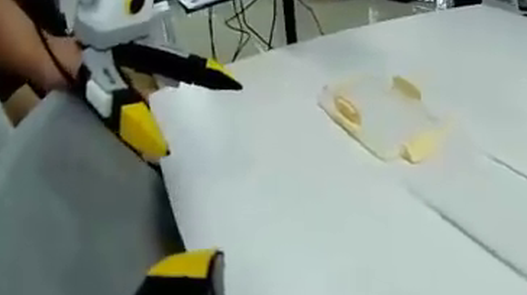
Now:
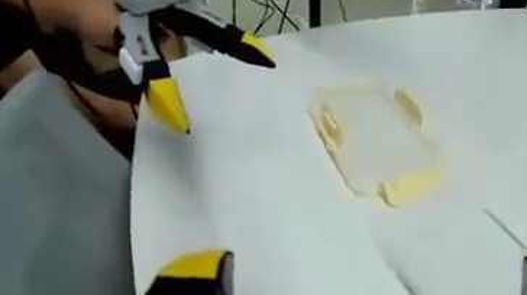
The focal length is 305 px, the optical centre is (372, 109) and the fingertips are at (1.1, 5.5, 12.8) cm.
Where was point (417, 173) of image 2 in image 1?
[429, 135]
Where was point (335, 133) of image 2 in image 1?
[354, 116]
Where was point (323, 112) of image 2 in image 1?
[338, 101]
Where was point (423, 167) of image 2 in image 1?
[432, 130]
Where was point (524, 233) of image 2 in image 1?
out of view
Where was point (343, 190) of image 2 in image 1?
[372, 160]
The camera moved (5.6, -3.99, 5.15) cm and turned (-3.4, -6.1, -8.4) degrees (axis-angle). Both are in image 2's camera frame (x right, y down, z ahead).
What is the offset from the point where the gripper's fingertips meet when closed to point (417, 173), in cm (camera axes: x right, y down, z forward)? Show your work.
Match in image 1: (429, 135)
Lens distortion: small
With the camera's turn undone = (429, 135) rotated by (3.4, 6.1, 8.4) degrees = (460, 128)
Parallax in y = 128 − 173 = -45 px
Pixels from centre = 128 − 109 = 19 px
Depth = (focal length × move down − pixels from centre × move ahead) / parallax = (305 × (-3.99) − 19 × 5.15) / (-45) = (-1216.95 − 97.85) / (-45) = -1314.8 / (-45) = 29.2 cm
Right of the camera ≈ 4.4 cm
Down from the camera ≈ 6.4 cm
Offset = (right, down, depth) − fingertips = (4.4, 6.4, 29.2) − (1.1, 5.5, 12.8) = (3.3, 0.9, 16.4) cm
Is that point where the fingertips would close? no
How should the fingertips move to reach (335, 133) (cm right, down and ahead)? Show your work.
Match in image 1: (354, 116)
Lens distortion: small
With the camera's turn undone = (354, 116) rotated by (3.4, 6.1, 8.4) degrees = (387, 98)
Parallax in x = 387 − 335 = 52 px
Pixels from centre = 387 − 372 = 15 px
Depth = (focal length × move right − pixels from centre × move ahead) / parallax = (305 × 5.6 − 15 × 5.15) / 52 = (1708 − 77.25) / 52 = 1630.75 / 52 = 31.4 cm
Right of the camera = (x − centre x) × depth / focal length = (335 − 372) × 31.4 / 305 = -3.8 cm
Down from the camera = (y − centre y) × depth / focal length = (133 − 109) × 31.4 / 305 = 2.5 cm
Offset = (right, down, depth) − fingertips = (-3.8, 2.5, 31.4) − (1.1, 5.5, 12.8) = (-4.9, -3.0, 18.6) cm
Is that point where the fingertips would close? no
